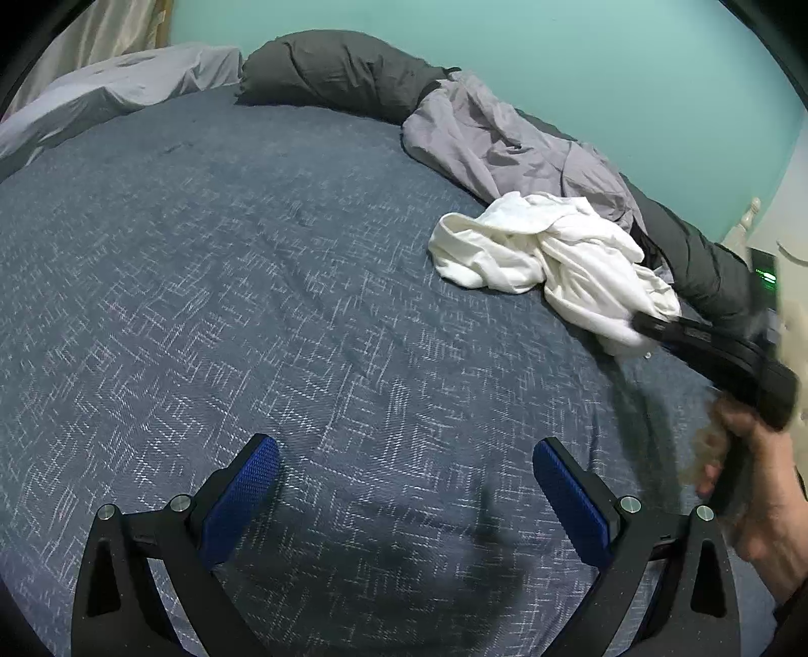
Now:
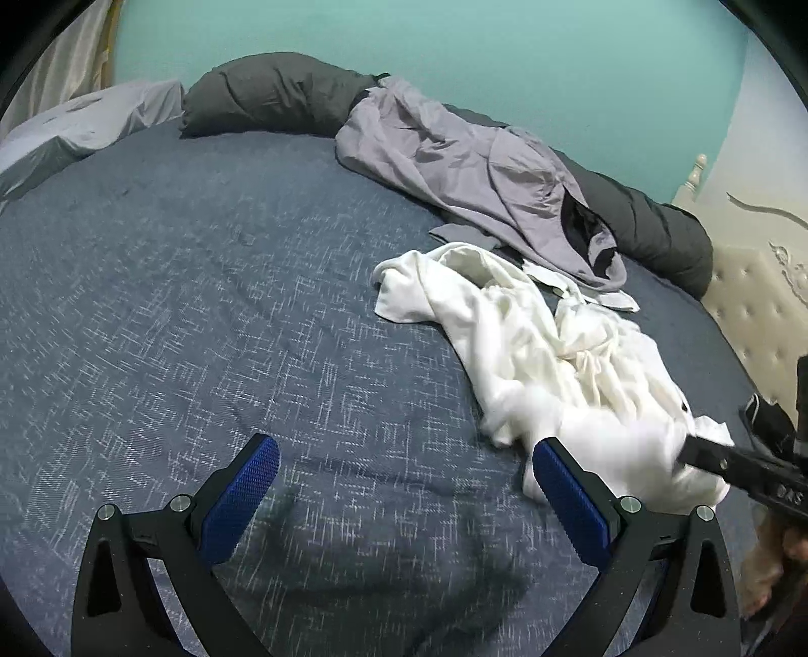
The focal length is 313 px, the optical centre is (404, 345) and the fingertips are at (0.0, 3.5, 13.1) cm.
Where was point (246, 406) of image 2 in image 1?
[296, 429]
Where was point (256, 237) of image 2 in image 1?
[316, 218]
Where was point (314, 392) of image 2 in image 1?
[382, 421]
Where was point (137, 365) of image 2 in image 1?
[159, 356]
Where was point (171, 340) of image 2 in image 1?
[206, 330]
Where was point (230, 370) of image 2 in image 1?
[278, 380]
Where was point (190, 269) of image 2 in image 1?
[236, 243]
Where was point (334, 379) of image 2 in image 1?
[404, 407]
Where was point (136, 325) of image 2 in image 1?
[163, 304]
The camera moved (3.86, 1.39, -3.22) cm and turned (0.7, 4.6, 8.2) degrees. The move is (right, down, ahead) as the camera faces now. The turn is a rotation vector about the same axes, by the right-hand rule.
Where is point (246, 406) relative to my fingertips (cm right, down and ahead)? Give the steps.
Same point in image 1: (296, 429)
Lens distortion: large, but it mostly cancels out here
Corrected for the turn = (296, 429) rotated by (-0.7, -4.6, -8.2) degrees = (281, 453)
Parallax in y = 453 - 406 = 47 px
Pixels from centre = 453 - 345 = 108 px
Depth = (focal length × move down - pixels from centre × move ahead) / parallax = (313 × 1.39 - 108 × (-3.22)) / 47 = (435.07 - (-347.76)) / 47 = 782.83 / 47 = 16.7 cm
Right of the camera ≈ -9.4 cm
Down from the camera ≈ 3.6 cm
Offset = (right, down, depth) - fingertips = (-9.4, 3.6, 16.7) - (0.0, 3.5, 13.1) = (-9.4, 0.1, 3.6) cm
Between the fingers? no
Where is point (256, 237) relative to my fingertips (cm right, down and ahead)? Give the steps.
Same point in image 1: (316, 218)
Lens distortion: too large to triangulate
Estimated depth ≈ 28.6 cm
Right of the camera ≈ -15.4 cm
Down from the camera ≈ -11.2 cm
Offset = (right, down, depth) - fingertips = (-15.4, -11.2, 28.6) - (0.0, 3.5, 13.1) = (-15.4, -14.7, 15.5) cm
Between the fingers? no
